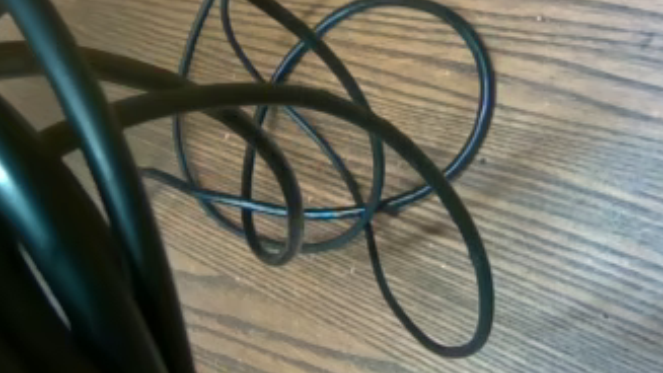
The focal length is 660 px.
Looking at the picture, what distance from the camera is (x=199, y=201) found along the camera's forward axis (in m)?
0.349

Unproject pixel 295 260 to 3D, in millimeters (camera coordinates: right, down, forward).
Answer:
(-18, 35, 313)

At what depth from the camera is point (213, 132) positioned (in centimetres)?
34.3

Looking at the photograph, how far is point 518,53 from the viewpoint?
0.256 metres

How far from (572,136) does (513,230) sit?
3.9 centimetres

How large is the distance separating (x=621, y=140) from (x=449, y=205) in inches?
2.50

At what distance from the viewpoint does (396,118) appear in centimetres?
28.4

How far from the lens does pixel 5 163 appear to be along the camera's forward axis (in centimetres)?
6.4

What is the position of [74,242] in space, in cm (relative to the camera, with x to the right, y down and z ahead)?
(-2.7, 0.6, 6.6)

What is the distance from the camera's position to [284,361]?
31.4cm

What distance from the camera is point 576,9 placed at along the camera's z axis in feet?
0.804

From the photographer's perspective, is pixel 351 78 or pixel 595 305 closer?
pixel 595 305

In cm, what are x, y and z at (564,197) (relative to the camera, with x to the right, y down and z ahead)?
(8.1, 0.4, 24.5)

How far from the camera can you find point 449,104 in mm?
271

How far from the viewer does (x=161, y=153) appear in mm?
367

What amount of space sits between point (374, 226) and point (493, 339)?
67 mm

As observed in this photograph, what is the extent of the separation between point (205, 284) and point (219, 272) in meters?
0.013

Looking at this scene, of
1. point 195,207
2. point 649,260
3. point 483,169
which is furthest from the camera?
point 195,207

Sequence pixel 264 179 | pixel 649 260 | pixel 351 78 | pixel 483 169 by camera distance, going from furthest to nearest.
pixel 264 179
pixel 351 78
pixel 483 169
pixel 649 260

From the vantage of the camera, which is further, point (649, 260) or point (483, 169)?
point (483, 169)

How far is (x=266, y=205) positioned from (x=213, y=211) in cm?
4.0

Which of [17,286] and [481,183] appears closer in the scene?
[17,286]

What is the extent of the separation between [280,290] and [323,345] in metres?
0.034
